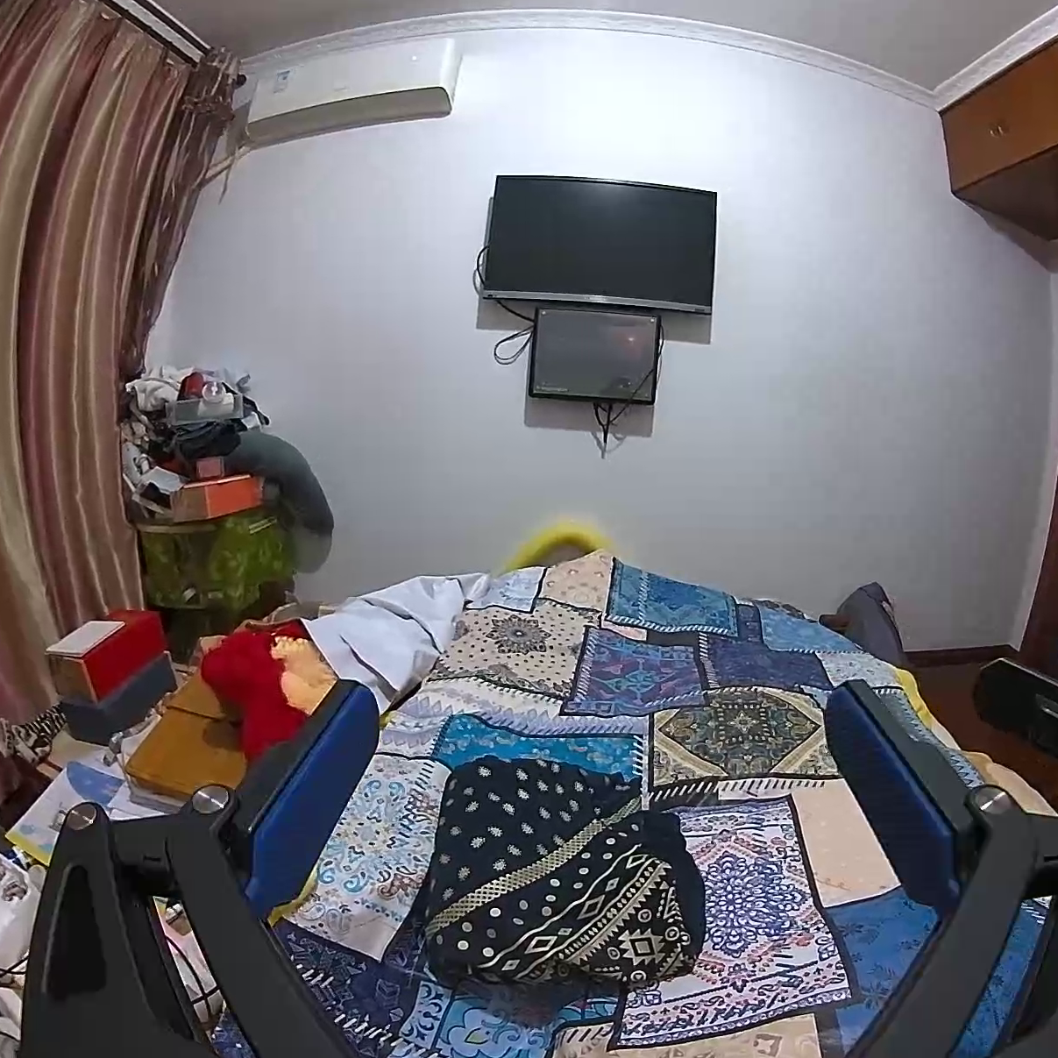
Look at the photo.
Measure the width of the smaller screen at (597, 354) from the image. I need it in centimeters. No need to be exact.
I'd say 42 centimeters.
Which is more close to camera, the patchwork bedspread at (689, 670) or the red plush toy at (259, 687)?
Looks like the red plush toy.
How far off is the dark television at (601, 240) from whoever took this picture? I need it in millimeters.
Around 1579 millimeters.
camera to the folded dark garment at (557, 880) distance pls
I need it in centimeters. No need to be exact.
Roughly 38 centimeters from the viewpoint.
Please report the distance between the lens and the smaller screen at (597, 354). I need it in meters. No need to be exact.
Approximately 1.65 meters.
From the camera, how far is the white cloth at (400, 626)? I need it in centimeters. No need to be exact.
Depth: 88 centimeters.
